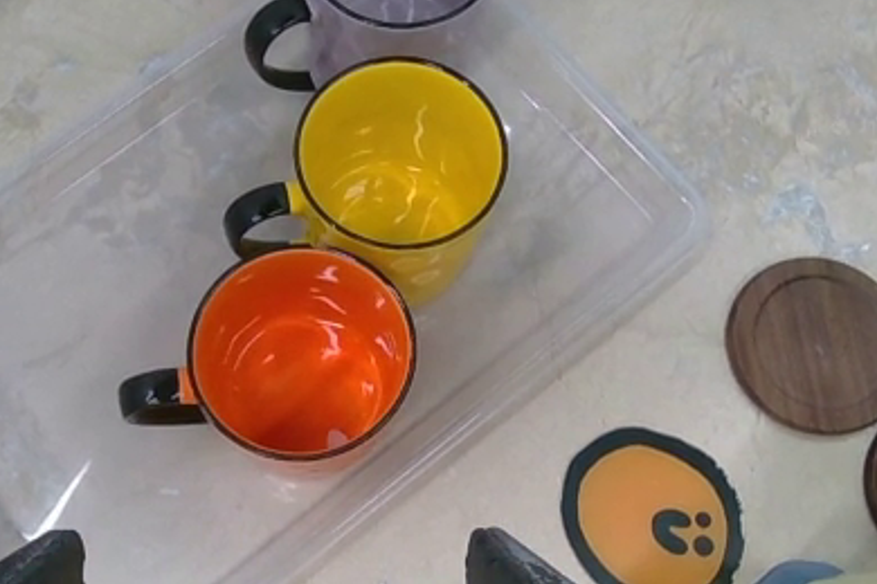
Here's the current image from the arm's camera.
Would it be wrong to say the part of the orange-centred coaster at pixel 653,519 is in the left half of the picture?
Yes.
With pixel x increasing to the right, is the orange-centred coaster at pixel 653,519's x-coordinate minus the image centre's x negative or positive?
Positive.
